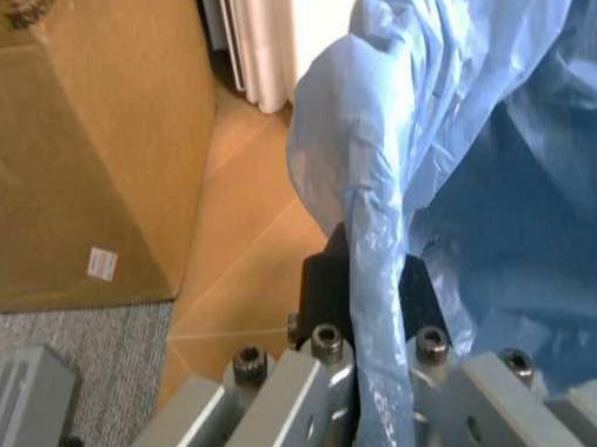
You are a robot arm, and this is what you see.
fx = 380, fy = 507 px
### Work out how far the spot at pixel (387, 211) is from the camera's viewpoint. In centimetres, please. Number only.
10.2

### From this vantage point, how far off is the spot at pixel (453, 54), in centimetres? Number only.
13.3

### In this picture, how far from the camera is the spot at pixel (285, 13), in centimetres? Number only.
57.5

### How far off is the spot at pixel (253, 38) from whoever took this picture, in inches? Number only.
24.9

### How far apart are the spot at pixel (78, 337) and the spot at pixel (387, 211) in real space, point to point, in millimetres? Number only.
538

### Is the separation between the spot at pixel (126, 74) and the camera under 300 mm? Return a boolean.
false

